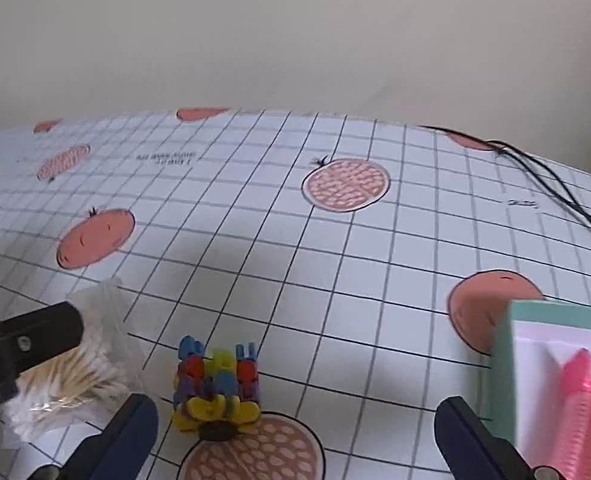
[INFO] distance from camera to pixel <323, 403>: 16.3 centimetres
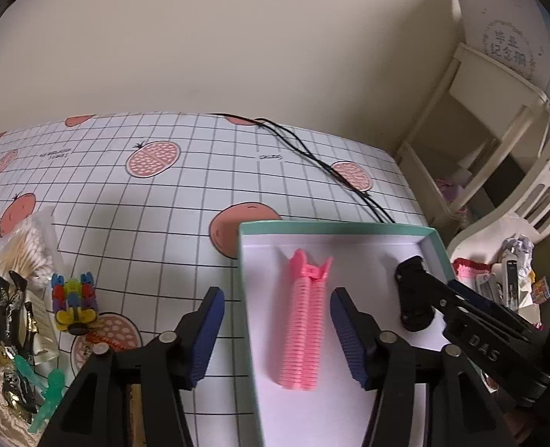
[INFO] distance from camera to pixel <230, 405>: 12.3 centimetres
